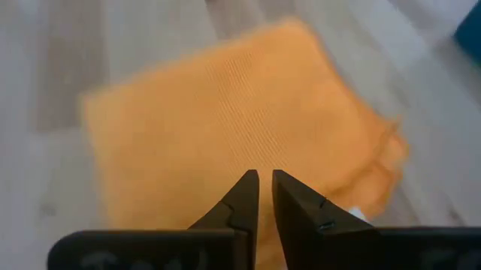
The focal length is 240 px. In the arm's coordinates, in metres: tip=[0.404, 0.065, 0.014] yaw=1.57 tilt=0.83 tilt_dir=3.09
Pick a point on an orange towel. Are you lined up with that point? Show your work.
Orange towel: at (249, 106)
Going straight down, the gripper lands at: (256, 195)
Gap right in the picture ≈ -0.004 m
Gap up in the picture ≈ 0.056 m
Picture right, in the arm's axes = (cos(yaw), sin(yaw)) = (cos(1.57), sin(1.57)) = (0.001, 1.000)
Picture up, in the arm's axes = (-sin(yaw), cos(yaw)) = (-1.000, 0.001)
Move = gap right × picture right + gap up × picture up = -0.004 × (0.001, 1.000) + 0.056 × (-1.000, 0.001) = (-0.056, -0.004) m
Target = tip + move = (0.404, 0.065) + (-0.056, -0.004) = (0.348, 0.061) m
Length of the move = √((-0.056)² + (-0.004)²) = 0.056 m
Lined up (within 0.02 m)? 0.056 ≥ 0.02, so no
